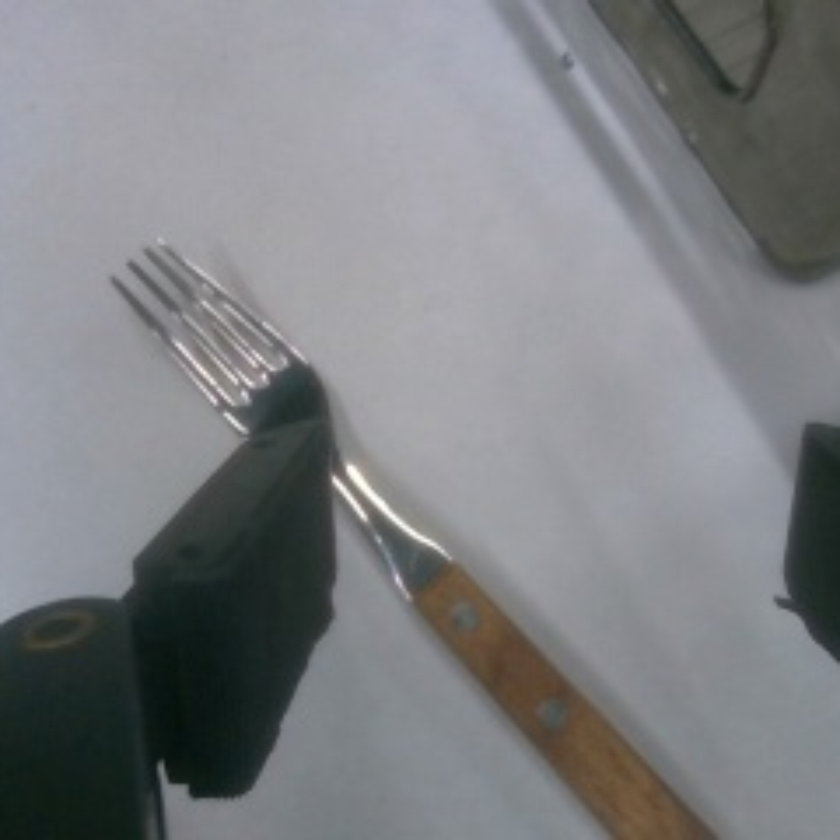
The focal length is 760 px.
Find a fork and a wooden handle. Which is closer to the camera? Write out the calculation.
Fork: pixel (232, 355), depth ≈ 19.1 cm
Wooden handle: pixel (491, 656), depth ≈ 16.0 cm
Compare the depths: 16.0 < 19.1
Closer: wooden handle
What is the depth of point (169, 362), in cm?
19.3
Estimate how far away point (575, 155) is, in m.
0.20
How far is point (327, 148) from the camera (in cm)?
20.4
